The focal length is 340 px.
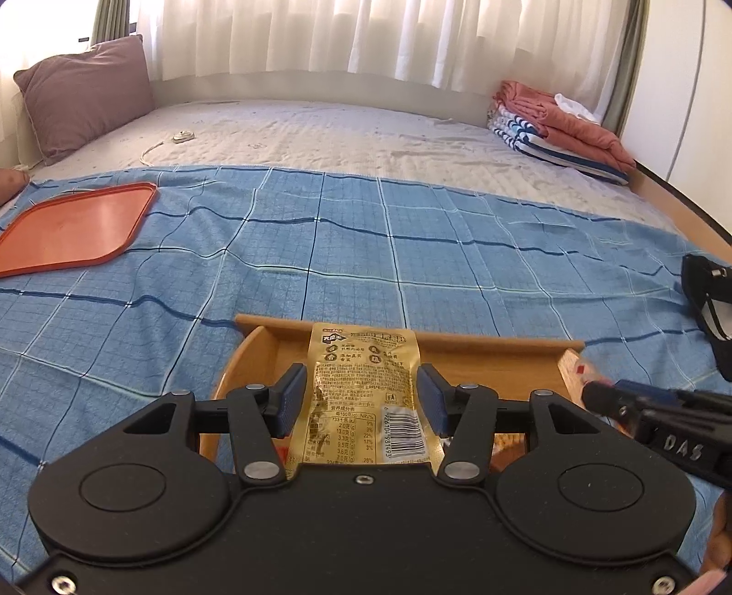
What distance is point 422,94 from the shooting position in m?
1.26

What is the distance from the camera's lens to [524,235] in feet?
1.84

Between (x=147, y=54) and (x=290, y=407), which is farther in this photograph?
(x=147, y=54)

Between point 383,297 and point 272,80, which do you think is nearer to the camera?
point 383,297

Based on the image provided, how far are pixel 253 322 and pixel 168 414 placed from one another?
0.23 meters

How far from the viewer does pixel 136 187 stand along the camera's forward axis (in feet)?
1.74

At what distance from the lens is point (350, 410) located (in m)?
0.14

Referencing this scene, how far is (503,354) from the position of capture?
32.7 centimetres

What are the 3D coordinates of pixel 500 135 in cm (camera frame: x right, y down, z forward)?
(56.1, -63.3, 123.4)

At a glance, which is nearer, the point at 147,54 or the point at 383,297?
the point at 383,297

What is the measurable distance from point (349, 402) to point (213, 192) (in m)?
0.51

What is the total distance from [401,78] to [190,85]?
0.91 metres

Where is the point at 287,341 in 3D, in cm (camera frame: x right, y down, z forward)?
(-7.1, 4.8, 30.6)

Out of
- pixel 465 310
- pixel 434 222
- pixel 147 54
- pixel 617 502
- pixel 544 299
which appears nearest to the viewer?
pixel 617 502

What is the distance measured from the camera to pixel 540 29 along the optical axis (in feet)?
3.38

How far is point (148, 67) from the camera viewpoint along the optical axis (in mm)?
1050

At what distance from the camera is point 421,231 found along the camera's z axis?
1.698ft

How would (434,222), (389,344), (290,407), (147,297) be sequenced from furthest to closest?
(434,222) → (147,297) → (389,344) → (290,407)

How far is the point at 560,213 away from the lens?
67.6cm

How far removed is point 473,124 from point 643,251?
102.5cm

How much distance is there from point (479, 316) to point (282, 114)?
101.4 centimetres

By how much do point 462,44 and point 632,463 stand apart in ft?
4.93

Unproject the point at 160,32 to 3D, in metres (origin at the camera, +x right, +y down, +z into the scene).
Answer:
(-0.884, -1.108, 0.956)
